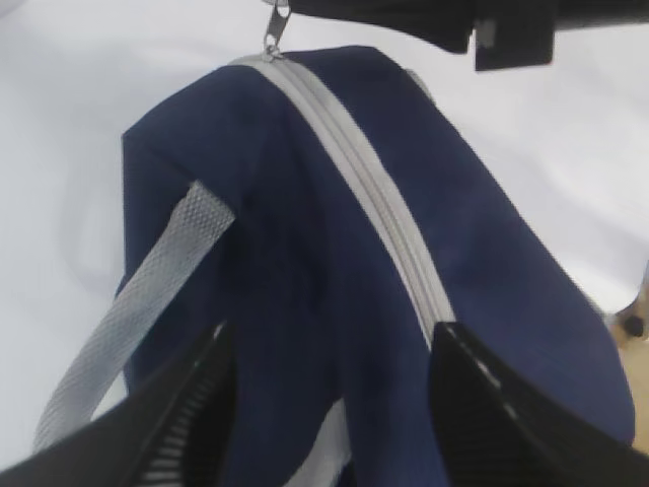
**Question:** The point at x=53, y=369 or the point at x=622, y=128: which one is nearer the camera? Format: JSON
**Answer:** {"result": "point at x=53, y=369"}

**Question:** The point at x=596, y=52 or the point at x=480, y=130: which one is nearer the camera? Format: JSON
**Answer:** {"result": "point at x=480, y=130"}

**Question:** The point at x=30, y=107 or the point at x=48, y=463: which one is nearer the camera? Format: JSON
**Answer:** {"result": "point at x=48, y=463"}

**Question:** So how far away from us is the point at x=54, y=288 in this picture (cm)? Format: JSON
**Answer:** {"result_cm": 34.0}

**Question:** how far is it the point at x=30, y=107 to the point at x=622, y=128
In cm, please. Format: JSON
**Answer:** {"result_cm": 54.5}

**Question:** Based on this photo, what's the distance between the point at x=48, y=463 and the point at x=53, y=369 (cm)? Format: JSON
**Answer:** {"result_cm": 29.5}

